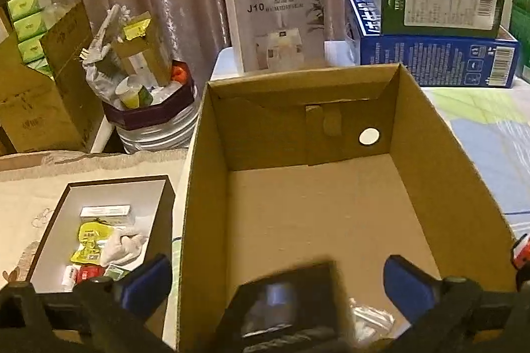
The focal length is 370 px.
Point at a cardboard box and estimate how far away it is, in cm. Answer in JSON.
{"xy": [287, 189], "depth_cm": 42.8}
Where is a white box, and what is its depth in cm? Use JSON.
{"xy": [276, 12], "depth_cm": 50.0}
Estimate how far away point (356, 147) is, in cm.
44.2
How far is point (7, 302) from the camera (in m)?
0.071
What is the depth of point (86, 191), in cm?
73.5
